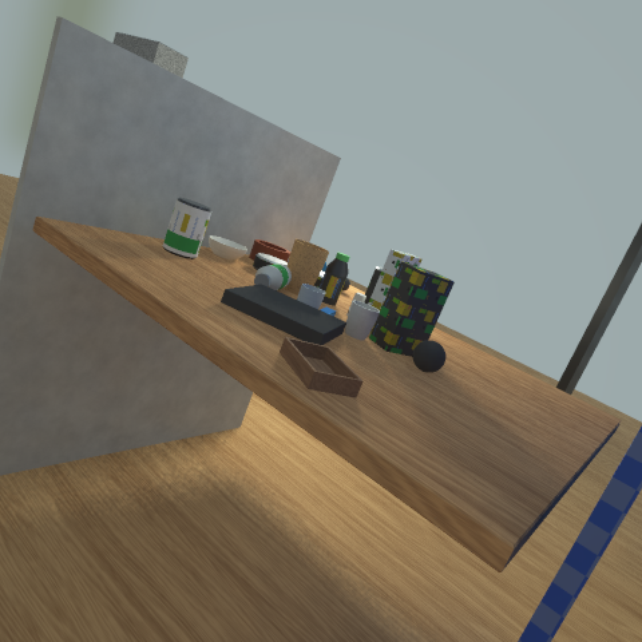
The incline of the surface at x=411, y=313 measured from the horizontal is 90 degrees.
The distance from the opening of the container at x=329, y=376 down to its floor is 2.0 cm.
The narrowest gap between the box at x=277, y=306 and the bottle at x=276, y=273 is 0.8 cm.
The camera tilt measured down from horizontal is 13 degrees.
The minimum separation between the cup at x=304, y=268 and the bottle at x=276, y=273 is 1.0 cm.
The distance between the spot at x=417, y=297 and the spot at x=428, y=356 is 11.6 cm.
